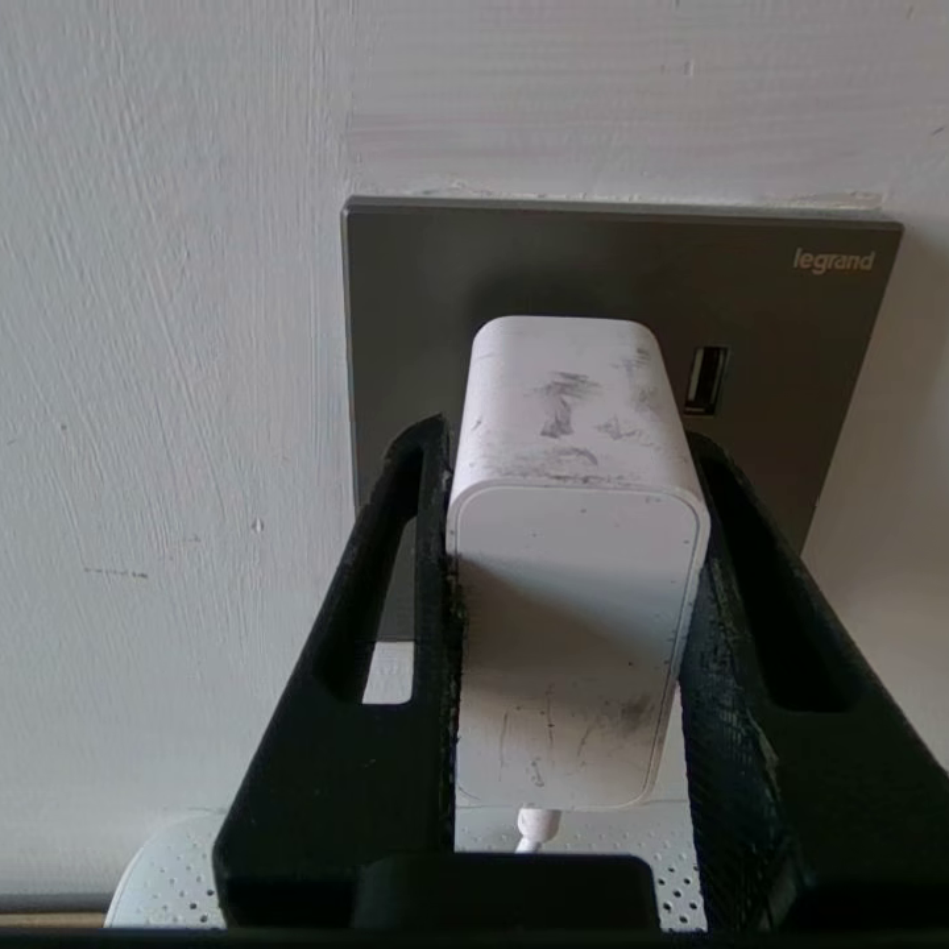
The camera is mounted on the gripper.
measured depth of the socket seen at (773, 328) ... 14.3 centimetres.
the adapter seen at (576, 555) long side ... 7.2 centimetres.
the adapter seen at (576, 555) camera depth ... 10.1 centimetres.
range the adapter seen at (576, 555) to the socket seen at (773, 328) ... 6.6 centimetres.
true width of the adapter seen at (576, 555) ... 2.9 centimetres.
